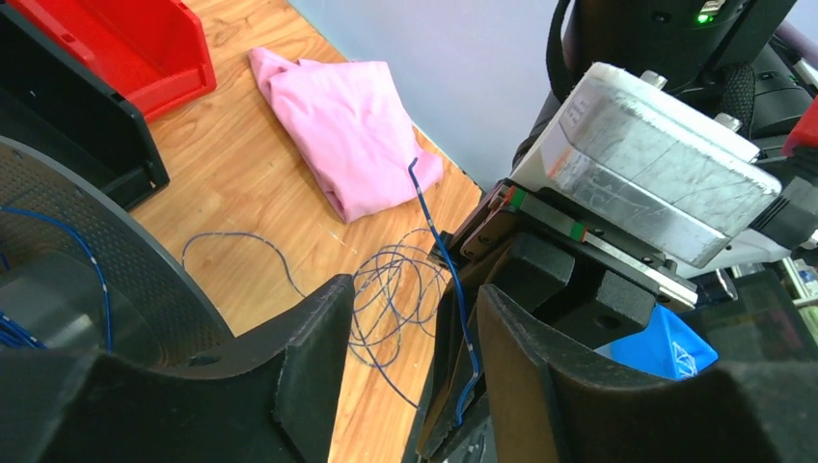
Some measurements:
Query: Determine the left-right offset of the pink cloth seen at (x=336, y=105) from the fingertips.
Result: Just about 11.1cm left.
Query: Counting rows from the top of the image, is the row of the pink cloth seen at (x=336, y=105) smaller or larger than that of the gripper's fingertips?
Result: The row number is smaller for the pink cloth seen at (x=336, y=105).
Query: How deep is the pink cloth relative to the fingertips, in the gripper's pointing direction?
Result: Roughly 39.2cm ahead of the tips.
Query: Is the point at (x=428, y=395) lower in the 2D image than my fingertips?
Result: Yes.
